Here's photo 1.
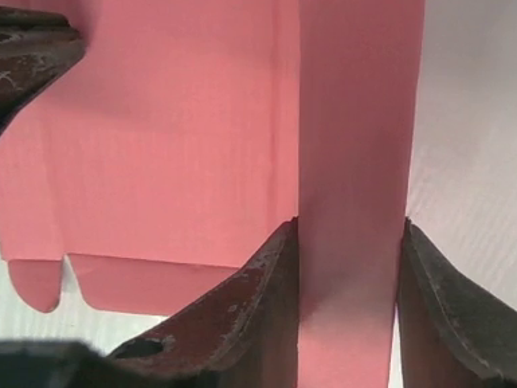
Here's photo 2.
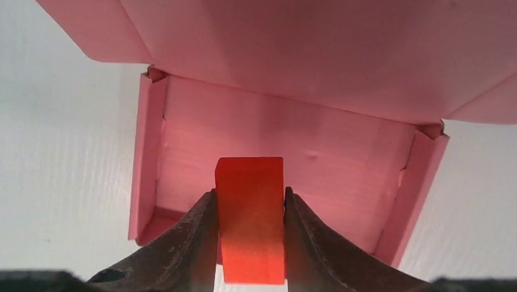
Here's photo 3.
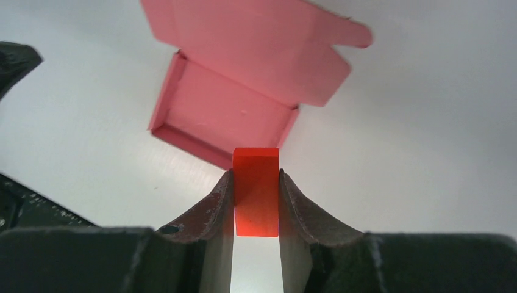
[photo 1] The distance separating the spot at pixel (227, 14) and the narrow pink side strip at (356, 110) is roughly 87mm.
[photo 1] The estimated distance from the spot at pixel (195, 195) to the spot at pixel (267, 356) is 141mm.
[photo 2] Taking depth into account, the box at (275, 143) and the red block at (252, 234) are 57mm apart.
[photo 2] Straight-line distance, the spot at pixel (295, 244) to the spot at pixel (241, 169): 33mm.
